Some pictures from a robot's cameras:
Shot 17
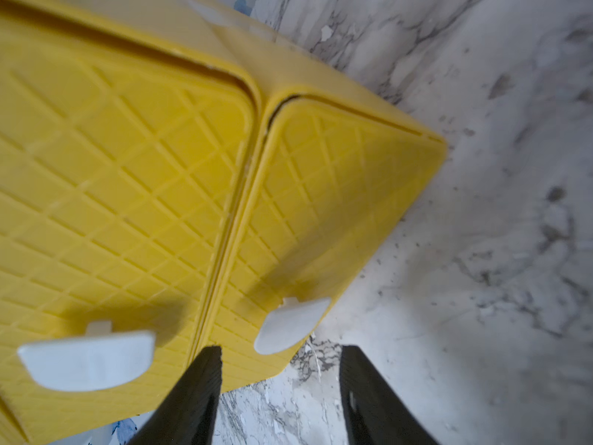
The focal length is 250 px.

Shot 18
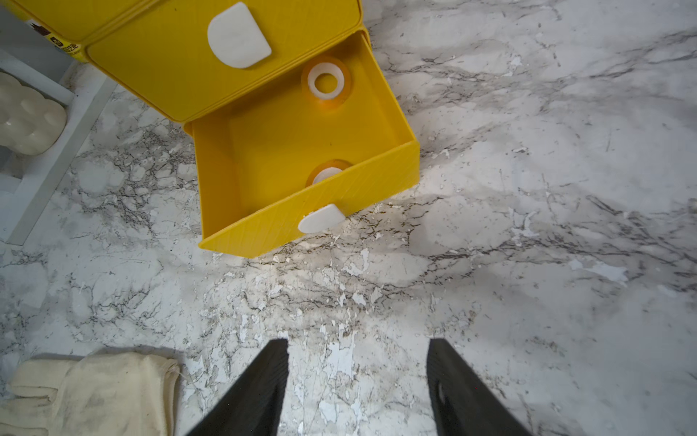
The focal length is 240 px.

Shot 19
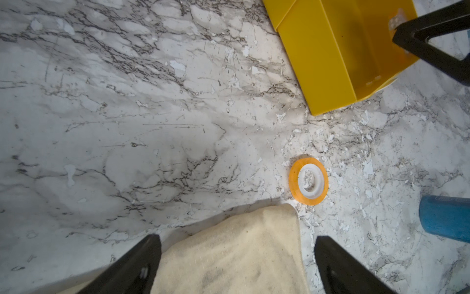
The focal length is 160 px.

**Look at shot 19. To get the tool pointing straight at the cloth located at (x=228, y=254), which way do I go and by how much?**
left 8 millimetres, down 66 millimetres

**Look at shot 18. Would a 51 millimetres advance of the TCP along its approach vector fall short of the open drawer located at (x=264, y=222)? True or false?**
true

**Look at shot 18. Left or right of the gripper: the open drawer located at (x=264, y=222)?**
left

